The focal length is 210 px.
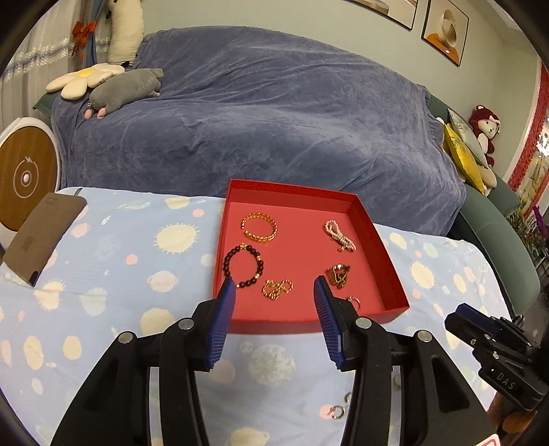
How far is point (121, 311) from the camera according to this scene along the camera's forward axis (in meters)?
0.196

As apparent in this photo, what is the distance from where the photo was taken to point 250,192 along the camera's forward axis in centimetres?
36.8

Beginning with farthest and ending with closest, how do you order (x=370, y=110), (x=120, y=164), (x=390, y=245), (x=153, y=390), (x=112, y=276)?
(x=370, y=110) → (x=120, y=164) → (x=390, y=245) → (x=112, y=276) → (x=153, y=390)

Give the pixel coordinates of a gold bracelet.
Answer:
[259, 227]

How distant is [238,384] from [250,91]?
3.672ft

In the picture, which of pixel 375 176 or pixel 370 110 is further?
pixel 370 110

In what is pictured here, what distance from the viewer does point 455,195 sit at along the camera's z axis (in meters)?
0.850

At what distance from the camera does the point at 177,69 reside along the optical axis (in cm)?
90.0

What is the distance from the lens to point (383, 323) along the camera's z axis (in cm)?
25.4

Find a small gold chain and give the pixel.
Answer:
(277, 289)

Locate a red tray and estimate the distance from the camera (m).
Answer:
[394, 274], 0.264 m

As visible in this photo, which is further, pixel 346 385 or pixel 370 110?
pixel 370 110

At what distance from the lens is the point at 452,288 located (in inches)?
12.88

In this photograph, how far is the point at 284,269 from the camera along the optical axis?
299 millimetres

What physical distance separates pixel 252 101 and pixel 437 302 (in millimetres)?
1066

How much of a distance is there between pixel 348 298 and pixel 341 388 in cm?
12.9

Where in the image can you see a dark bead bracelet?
(242,265)

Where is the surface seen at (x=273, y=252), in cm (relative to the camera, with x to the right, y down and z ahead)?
(-0.3, 3.2, 31.8)

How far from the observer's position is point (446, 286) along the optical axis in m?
0.330

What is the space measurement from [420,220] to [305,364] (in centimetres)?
98.1

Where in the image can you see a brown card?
[41,236]

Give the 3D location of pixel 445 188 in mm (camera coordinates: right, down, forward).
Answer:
(888, -223, 838)

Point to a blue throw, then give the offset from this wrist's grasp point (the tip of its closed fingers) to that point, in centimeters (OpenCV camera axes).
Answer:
(274, 120), offset (-0.4, -47.4, 63.6)
